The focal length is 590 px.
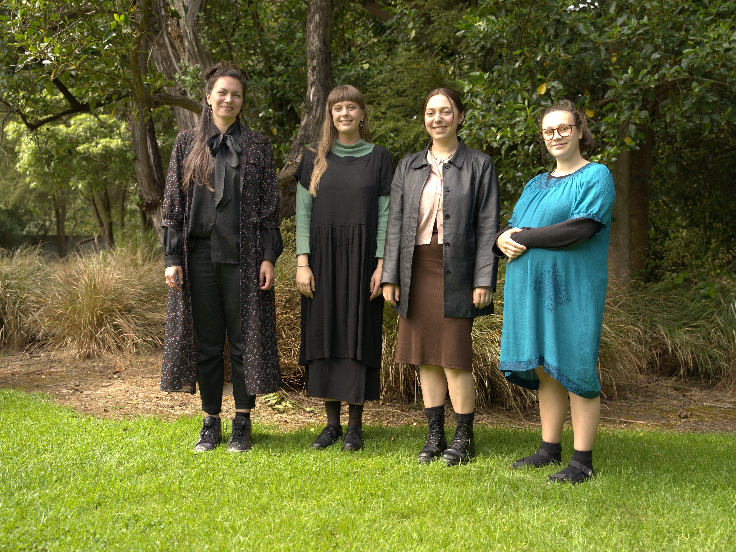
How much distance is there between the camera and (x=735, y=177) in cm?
829

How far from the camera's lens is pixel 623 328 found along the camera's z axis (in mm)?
5716

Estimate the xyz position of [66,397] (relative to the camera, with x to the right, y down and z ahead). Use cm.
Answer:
(-248, 100, 488)

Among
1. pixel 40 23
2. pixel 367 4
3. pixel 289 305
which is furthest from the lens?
pixel 367 4

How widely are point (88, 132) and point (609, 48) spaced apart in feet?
49.4

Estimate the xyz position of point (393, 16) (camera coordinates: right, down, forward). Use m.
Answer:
(0.32, -3.26, 7.46)

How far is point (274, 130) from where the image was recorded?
7.00 m

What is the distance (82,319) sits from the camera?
635 centimetres

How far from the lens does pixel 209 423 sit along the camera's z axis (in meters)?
3.41

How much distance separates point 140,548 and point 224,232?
5.45 ft

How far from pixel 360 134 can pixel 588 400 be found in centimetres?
196

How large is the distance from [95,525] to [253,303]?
137 centimetres

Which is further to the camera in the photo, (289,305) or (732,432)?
(289,305)

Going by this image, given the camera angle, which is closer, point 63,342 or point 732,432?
point 732,432

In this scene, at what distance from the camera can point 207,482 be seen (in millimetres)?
2774

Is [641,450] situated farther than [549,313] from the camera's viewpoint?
Yes

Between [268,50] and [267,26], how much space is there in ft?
4.72

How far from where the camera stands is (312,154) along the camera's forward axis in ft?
11.6

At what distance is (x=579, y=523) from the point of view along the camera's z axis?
94.4 inches

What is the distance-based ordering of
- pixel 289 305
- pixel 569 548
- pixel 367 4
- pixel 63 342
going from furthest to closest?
pixel 367 4 → pixel 63 342 → pixel 289 305 → pixel 569 548

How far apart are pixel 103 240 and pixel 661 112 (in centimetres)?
2117

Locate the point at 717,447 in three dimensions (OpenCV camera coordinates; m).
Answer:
(2.17, 1.06, 3.70)

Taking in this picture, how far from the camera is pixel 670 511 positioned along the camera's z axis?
255cm
